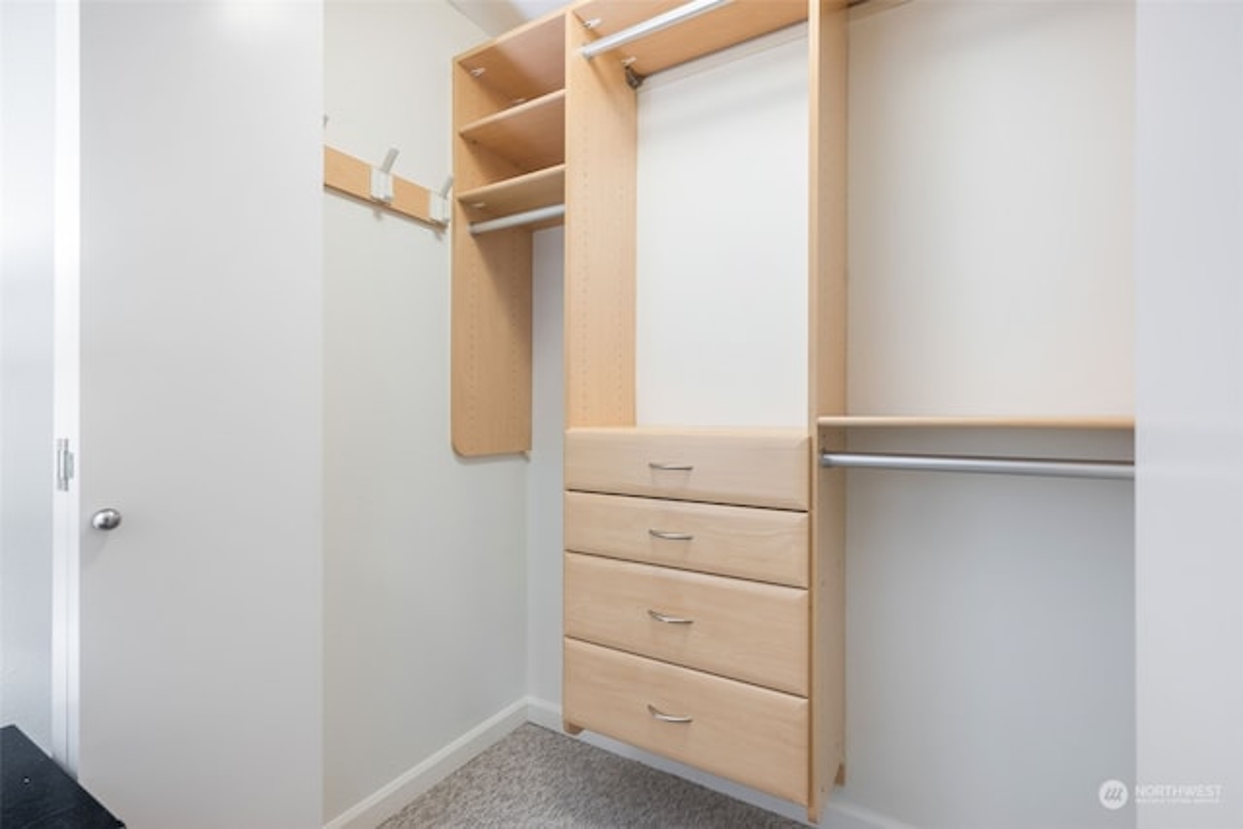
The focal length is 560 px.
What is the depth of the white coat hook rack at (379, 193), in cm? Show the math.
Opposite edges: (323, 170), (450, 206)
Actual size ≈ 37.6 cm
Size in pixels = √((450 - 323)² + (206 - 170)²) = 132 px
Distance = focal length · actual size / size in pixels = 560 · 37.6 / 132 = 159.5 cm
